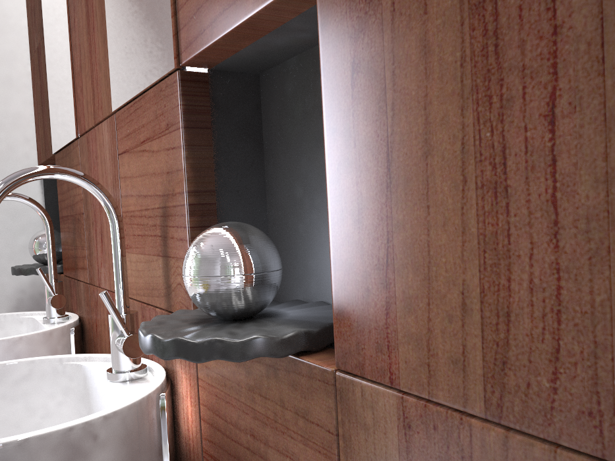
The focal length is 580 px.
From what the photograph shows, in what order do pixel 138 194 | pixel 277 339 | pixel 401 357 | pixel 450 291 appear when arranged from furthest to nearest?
1. pixel 138 194
2. pixel 277 339
3. pixel 401 357
4. pixel 450 291

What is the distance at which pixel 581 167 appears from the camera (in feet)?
0.92

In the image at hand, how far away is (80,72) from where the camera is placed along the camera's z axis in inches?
47.6

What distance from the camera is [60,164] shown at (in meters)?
1.48

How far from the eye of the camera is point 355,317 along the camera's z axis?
0.45 m

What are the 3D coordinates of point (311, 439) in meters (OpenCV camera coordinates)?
(0.00, 0.19, 0.51)

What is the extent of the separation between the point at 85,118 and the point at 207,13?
64cm

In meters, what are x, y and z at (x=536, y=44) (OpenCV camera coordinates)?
(0.12, -0.10, 0.30)

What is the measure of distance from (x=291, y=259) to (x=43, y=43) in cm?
118

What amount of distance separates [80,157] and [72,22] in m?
0.28

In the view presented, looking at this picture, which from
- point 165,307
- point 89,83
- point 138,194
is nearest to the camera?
point 165,307

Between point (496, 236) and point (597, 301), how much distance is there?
7cm

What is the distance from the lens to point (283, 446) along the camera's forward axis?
56 centimetres

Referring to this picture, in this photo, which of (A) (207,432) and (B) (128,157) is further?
(B) (128,157)

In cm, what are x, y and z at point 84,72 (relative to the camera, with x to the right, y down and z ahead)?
(-44, -32, 118)

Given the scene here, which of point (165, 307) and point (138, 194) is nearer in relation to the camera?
point (165, 307)

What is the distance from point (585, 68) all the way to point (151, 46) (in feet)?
2.15

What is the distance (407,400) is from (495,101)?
21 cm

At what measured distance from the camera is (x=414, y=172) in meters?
0.38

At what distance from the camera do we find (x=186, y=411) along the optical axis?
31.2 inches

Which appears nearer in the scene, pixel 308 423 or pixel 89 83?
pixel 308 423

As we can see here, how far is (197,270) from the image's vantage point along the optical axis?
0.57 meters

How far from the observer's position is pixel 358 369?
449 mm
